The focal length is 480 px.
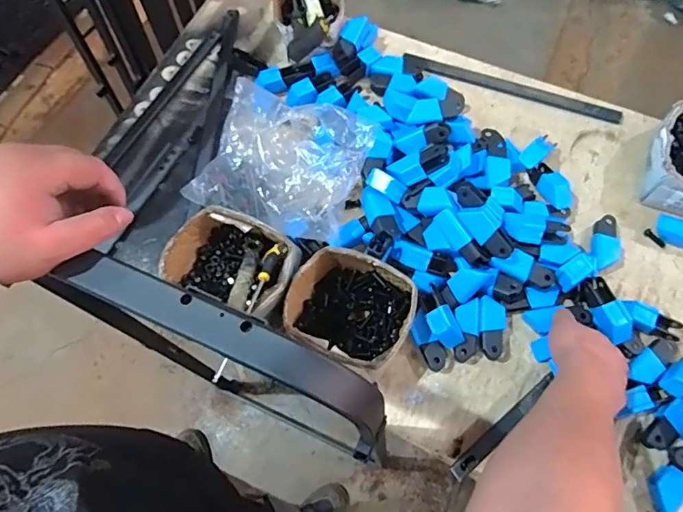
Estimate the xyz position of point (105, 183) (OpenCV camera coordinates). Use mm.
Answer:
(-186, -58, 400)

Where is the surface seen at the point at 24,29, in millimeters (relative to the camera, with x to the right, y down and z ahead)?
(-1090, -786, 1767)

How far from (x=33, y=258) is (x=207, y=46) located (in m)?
0.654

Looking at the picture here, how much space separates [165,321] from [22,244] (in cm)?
10.8

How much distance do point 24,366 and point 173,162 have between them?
1107 mm

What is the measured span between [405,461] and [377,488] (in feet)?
0.347

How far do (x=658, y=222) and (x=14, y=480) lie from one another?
2.613 feet

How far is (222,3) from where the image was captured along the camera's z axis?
36.56 inches

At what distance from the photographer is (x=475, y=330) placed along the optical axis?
0.635m

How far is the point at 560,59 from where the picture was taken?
1.890 m

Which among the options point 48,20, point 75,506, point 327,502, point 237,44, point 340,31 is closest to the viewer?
point 75,506

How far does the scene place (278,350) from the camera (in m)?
0.345

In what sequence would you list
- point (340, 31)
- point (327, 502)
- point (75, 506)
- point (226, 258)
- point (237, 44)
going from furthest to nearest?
point (327, 502) → point (237, 44) → point (340, 31) → point (226, 258) → point (75, 506)

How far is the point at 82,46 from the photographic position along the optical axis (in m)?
2.052

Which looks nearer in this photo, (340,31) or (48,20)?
(340,31)

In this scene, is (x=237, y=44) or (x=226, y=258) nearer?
(x=226, y=258)

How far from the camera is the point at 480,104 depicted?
31.67 inches

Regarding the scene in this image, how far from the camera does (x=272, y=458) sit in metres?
1.369

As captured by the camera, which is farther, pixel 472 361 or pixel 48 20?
pixel 48 20

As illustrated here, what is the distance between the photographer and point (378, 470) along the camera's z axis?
1.354 m

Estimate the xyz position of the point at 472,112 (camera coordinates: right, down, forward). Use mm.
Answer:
(224, -244, 801)

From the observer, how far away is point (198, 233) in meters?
0.707

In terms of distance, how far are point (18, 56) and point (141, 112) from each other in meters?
1.334
